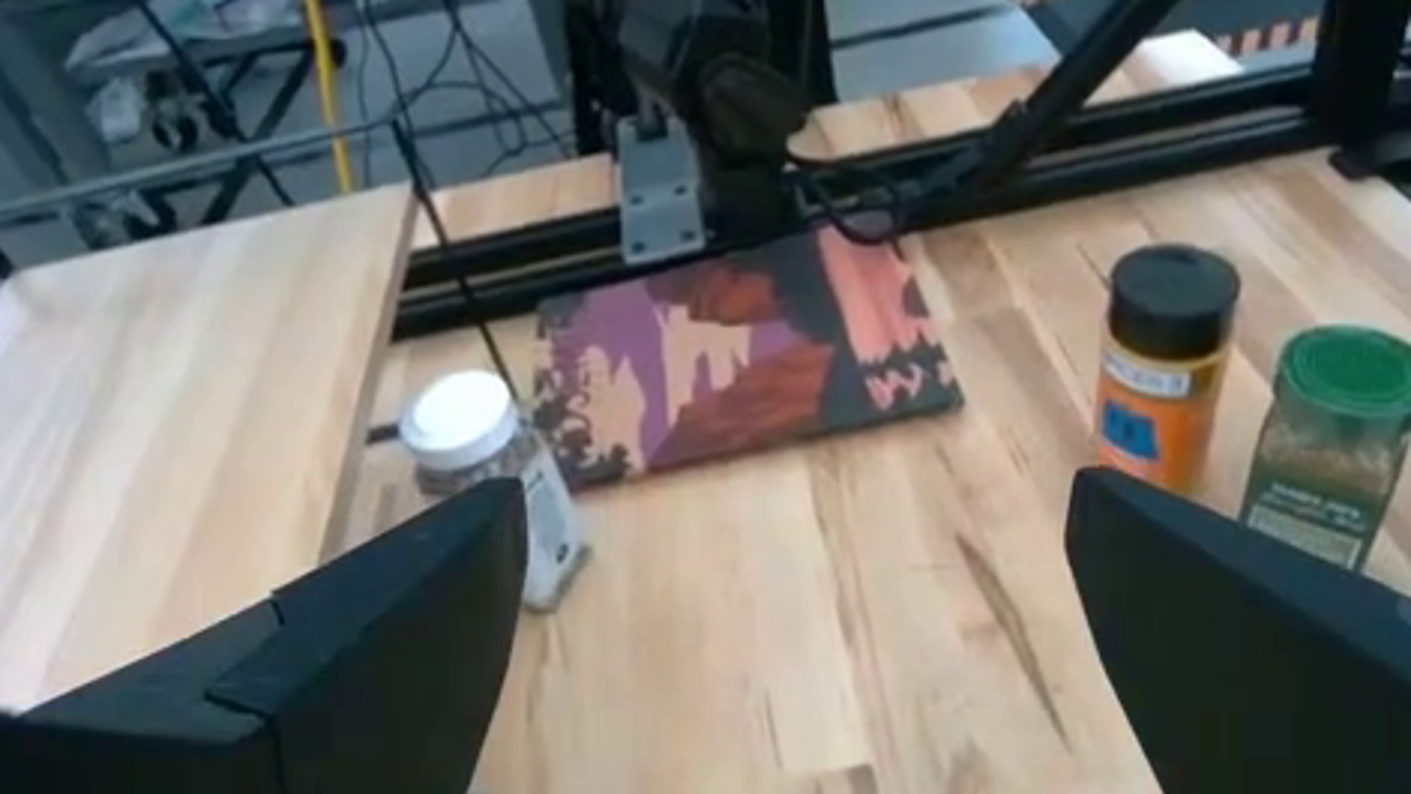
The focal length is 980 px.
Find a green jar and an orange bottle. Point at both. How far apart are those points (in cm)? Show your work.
Green jar: pixel (1352, 373), depth ≈ 31.4 cm
Orange bottle: pixel (1172, 280), depth ≈ 35.6 cm
Difference across the image ≈ 5.2 cm
Depth difference = 35.6 − 31.4 = 4.2 cm
Distance = √(difference across the image² + depth difference²) = √(5.2² + 4.2²) = 6.7 cm
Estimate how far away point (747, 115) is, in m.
0.552
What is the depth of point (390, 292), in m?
0.389
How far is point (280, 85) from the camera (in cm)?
292.4
